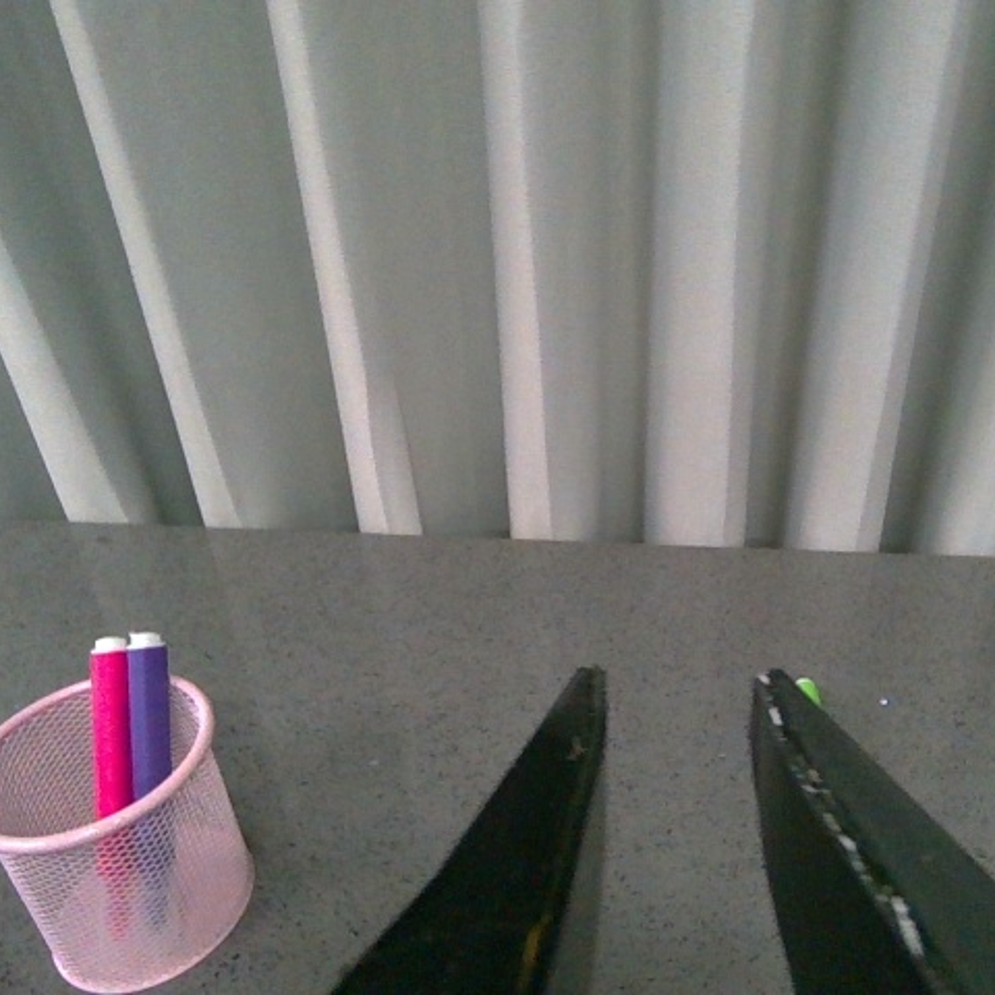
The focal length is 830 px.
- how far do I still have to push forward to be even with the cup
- 0.12 meters ahead.
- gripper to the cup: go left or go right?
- I'd say left.
